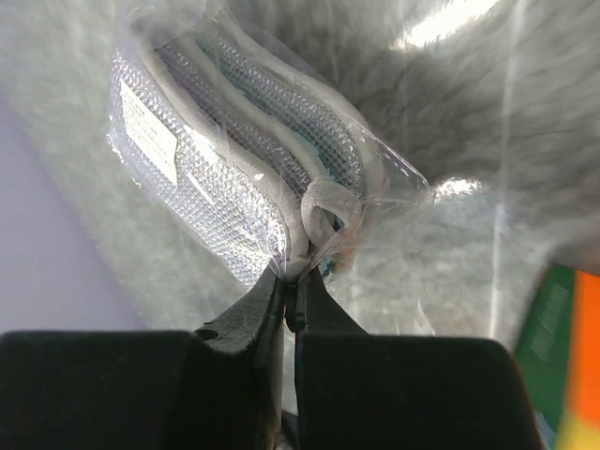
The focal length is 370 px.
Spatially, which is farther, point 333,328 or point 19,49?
point 19,49

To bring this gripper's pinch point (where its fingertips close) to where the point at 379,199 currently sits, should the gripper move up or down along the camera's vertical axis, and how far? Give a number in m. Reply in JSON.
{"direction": "up", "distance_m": 0.027}

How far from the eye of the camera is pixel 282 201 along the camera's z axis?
128mm

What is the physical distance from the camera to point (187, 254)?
0.376 m

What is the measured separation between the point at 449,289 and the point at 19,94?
0.601 m

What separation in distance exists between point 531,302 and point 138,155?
18.6cm

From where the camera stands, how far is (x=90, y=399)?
0.099ft

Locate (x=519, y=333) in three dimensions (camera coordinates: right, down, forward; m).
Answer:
(0.099, 0.051, 0.169)

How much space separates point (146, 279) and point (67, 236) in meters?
0.232

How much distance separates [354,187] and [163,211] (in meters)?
0.286

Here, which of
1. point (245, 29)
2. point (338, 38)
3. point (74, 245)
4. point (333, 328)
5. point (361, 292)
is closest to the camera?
point (333, 328)

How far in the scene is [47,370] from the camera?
1.25 inches

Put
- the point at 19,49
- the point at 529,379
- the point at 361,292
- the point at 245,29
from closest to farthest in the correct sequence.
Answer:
the point at 529,379, the point at 245,29, the point at 361,292, the point at 19,49

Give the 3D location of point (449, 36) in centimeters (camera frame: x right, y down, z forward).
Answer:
(5.1, -6.8, 13.2)

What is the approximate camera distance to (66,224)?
632 millimetres

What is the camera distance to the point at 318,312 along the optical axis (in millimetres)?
90

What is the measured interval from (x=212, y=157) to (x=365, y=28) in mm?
83

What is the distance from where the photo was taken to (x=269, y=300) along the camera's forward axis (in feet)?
0.325

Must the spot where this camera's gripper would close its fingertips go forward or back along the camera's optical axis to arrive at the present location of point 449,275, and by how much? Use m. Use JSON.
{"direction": "forward", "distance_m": 0.031}

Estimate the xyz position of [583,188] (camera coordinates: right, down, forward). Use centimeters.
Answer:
(9.6, -1.2, 12.7)

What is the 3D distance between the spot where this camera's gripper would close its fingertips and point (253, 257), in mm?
17

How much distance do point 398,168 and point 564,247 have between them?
7.2 cm

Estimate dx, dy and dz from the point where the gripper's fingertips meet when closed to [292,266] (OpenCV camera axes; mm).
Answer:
(0, -3, -22)

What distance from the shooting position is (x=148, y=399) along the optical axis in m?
0.030

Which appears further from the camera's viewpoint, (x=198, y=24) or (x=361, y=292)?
(x=361, y=292)

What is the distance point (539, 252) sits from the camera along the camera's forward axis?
14.7cm
